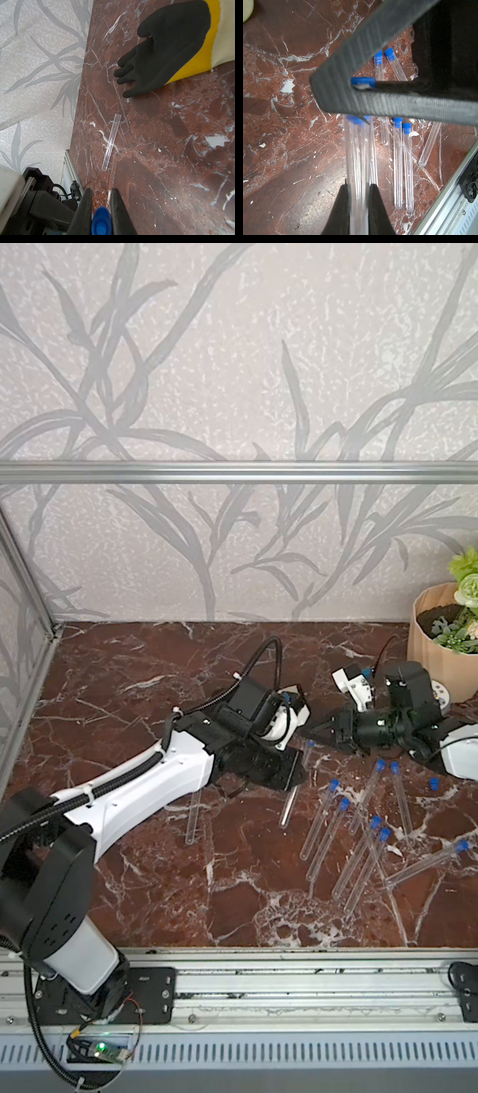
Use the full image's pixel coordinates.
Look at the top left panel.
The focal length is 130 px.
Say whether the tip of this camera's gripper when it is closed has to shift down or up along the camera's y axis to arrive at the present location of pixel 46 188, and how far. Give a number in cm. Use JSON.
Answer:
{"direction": "down", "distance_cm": 3.5}

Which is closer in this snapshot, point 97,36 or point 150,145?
point 150,145

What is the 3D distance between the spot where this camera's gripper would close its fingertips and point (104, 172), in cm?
28.1

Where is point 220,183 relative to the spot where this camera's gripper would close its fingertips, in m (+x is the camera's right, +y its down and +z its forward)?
(0.125, 0.017, 0.068)

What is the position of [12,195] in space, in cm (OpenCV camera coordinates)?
(-5.9, 4.1, 6.7)

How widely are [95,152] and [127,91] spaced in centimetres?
23.0

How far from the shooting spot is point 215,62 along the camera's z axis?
17.0 centimetres

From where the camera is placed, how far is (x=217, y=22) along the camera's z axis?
16.6 cm

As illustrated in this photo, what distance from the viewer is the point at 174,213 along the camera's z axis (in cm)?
20.1

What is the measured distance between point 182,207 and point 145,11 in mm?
329

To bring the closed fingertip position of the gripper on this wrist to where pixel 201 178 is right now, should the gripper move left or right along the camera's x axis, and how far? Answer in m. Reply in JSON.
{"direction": "right", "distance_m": 0.114}

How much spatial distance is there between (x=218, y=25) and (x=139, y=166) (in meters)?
0.218

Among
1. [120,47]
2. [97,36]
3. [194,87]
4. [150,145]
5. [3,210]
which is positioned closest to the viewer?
[3,210]

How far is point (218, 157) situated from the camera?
0.543ft

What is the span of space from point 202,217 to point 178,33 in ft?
0.728

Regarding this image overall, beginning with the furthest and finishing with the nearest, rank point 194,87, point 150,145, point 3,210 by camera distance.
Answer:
point 150,145
point 194,87
point 3,210

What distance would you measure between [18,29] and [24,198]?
60.3 cm

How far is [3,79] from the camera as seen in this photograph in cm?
48.6

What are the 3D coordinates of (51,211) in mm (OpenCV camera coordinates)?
(-64, 85, 120)

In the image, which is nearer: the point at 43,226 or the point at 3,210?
the point at 3,210

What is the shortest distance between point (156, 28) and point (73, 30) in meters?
0.493

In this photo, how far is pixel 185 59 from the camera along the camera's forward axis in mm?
182

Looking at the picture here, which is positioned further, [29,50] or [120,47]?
[29,50]

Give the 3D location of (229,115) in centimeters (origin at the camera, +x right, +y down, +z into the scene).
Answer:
(12.0, -0.2, 16.2)

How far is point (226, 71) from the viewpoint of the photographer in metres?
0.166

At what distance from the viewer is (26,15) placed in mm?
472

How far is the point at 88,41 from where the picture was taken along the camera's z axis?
1.762 feet
